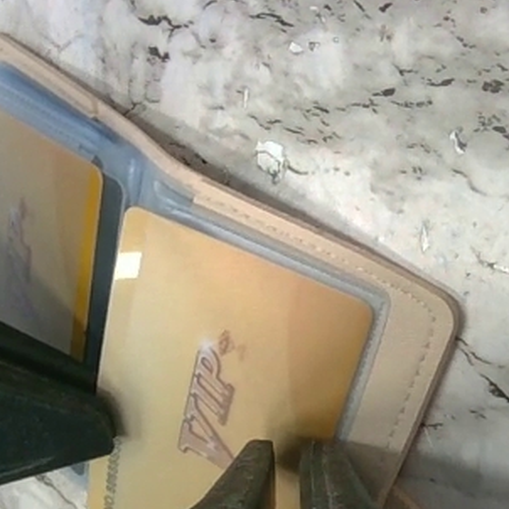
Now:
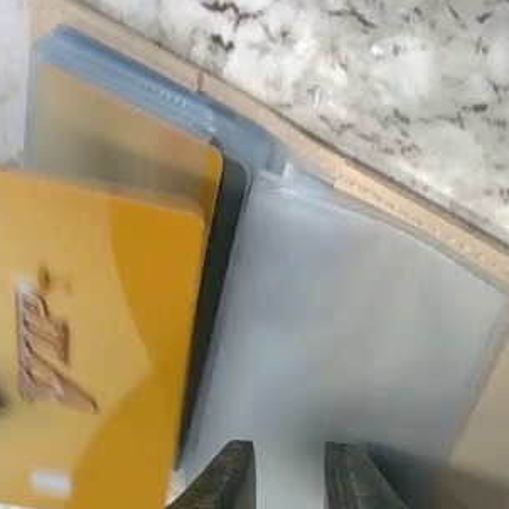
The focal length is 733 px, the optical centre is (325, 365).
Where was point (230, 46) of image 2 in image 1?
[166, 56]
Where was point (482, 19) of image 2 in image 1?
[384, 9]
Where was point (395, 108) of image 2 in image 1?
[314, 100]
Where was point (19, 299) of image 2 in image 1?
moved
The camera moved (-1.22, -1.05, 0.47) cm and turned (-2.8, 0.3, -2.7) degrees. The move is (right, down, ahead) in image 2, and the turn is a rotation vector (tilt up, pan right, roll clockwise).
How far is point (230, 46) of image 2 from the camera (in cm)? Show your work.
Same point in image 1: (166, 56)
Lens distortion: small
With the camera's turn undone = (166, 56) rotated by (2.8, -0.3, 2.7) degrees = (174, 5)
Disparity in x = 174 - 230 = -56 px
Pixels from centre = 174 - 325 = -151 px
Depth = (focal length * move right - pixels from centre * move ahead) / disparity = (733 * (-1.22) - (-151) * 0.47) / (-56) = (-894.26 - (-70.97)) / (-56) = -823.29 / (-56) = 14.7 cm
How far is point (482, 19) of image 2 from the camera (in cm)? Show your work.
Same point in image 1: (384, 9)
Lens distortion: small
With the camera's turn undone = (384, 9) rotated by (2.8, -0.3, 2.7) degrees = (400, -33)
Disparity in x = 400 - 482 = -82 px
Pixels from centre = 400 - 325 = 75 px
Depth = (focal length * move right - pixels from centre * move ahead) / disparity = (733 * (-1.22) - 75 * 0.47) / (-82) = (-894.26 - 35.25) / (-82) = -929.51 / (-82) = 11.3 cm
